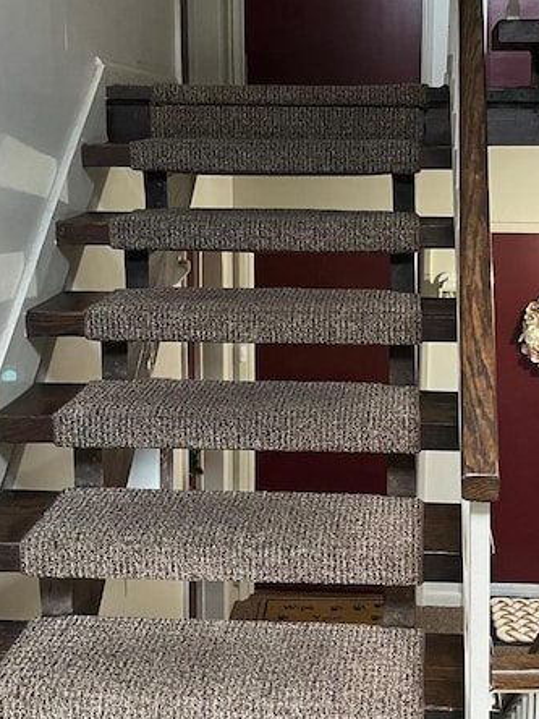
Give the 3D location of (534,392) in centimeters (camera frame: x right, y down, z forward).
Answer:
(127, 16, 483)

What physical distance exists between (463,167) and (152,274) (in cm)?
127

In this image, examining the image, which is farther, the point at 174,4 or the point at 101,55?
the point at 174,4

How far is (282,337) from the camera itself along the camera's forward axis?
2.06m

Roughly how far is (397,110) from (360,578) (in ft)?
4.37

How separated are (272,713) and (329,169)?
136 cm

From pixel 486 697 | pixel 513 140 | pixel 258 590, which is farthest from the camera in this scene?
pixel 258 590

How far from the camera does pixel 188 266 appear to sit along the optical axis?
352 centimetres

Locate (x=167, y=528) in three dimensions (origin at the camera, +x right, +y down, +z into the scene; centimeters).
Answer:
(-17, 28, 177)

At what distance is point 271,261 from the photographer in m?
4.67

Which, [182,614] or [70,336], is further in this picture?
[182,614]

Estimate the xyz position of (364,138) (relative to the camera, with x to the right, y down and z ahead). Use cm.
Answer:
(23, -54, 248)

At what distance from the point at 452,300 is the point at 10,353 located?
0.91m

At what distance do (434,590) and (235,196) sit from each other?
83.7 inches

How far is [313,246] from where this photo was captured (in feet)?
7.34

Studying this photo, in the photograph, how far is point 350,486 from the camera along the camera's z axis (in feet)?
16.1

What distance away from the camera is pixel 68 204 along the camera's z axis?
2.37 m

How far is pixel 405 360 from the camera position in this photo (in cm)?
210

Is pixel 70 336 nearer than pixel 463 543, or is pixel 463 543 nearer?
pixel 463 543

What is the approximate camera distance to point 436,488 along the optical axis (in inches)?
194

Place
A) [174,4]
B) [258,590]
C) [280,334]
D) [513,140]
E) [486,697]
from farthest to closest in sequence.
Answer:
[258,590] > [174,4] > [513,140] > [280,334] > [486,697]

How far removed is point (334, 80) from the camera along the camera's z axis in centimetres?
422

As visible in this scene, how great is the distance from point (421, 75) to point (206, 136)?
1.82 m
